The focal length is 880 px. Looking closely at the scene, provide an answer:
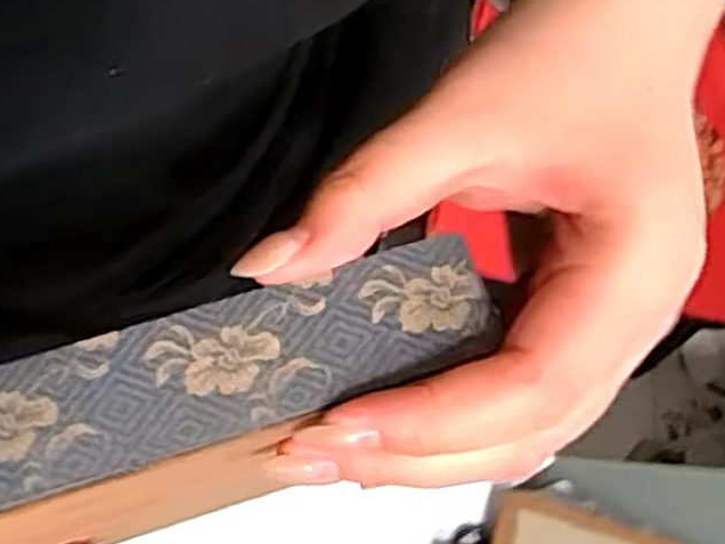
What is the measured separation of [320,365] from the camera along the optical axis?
19.8cm

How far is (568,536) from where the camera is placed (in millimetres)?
734

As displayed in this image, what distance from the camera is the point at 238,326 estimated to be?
0.197 metres

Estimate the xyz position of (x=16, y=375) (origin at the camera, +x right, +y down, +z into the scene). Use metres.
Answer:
(-0.076, 0.023, 0.182)

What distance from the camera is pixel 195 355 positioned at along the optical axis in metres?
0.192

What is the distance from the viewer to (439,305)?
0.209m

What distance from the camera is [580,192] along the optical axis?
20.8 centimetres

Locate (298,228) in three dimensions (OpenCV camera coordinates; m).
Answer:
(-0.015, -0.010, 0.202)

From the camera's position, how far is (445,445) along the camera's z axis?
7.38 inches

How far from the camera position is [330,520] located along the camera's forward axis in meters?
0.725

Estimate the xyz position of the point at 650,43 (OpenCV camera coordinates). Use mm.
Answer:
(66, -54, 230)

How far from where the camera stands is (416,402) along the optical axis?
0.618 feet
